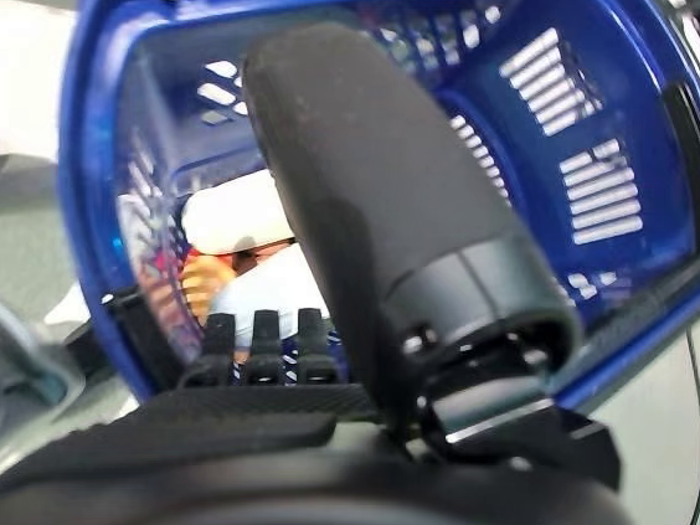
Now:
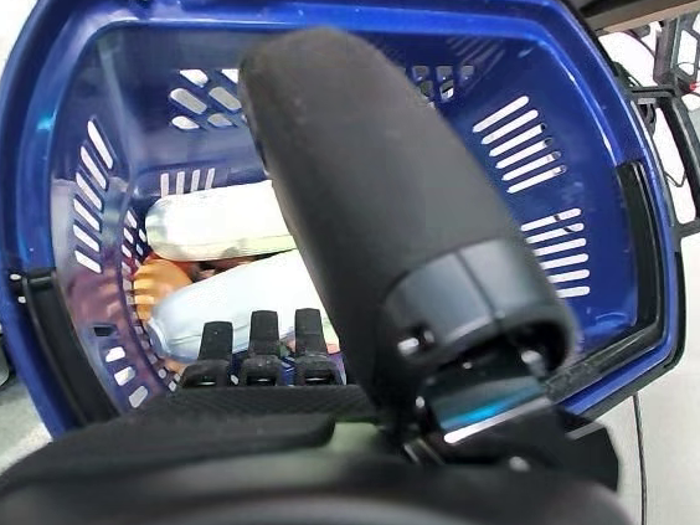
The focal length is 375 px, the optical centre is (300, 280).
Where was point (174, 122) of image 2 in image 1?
[204, 118]
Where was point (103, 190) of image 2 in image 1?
[149, 197]
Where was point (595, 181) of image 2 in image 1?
[637, 110]
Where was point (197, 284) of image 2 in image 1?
[243, 277]
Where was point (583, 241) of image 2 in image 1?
[631, 174]
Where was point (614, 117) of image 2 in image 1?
[654, 39]
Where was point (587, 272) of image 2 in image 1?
[638, 206]
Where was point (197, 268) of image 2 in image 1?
[238, 260]
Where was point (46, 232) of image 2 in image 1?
[122, 252]
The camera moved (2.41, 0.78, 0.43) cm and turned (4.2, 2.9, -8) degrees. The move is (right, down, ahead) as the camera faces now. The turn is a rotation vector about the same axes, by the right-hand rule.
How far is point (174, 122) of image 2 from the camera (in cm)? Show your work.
Same point in image 1: (204, 118)
Lens distortion: small
With the camera's turn undone = (204, 118) rotated by (-4.2, -2.9, 8) degrees = (208, 135)
Parallax in x = 208 − 174 = 34 px
Pixels from centre = 208 − 300 = -92 px
Depth = (focal length × move right − pixels from centre × move ahead) ÷ parallax = (375 × 2.41 − (-92) × 0.43) ÷ 34 = (903.75 − (-39.56)) ÷ 34 = 943.31 ÷ 34 = 27.7 cm
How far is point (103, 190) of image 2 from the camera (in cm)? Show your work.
Same point in image 1: (149, 197)
Lens distortion: small
With the camera's turn undone = (149, 197) rotated by (-4.2, -2.9, 8) degrees = (140, 202)
Parallax in x = 140 − 103 = 37 px
Pixels from centre = 140 − 300 = -160 px
Depth = (focal length × move right − pixels from centre × move ahead) ÷ parallax = (375 × 2.41 − (-160) × 0.43) ÷ 37 = (903.75 − (-68.8)) ÷ 37 = 972.55 ÷ 37 = 26.3 cm
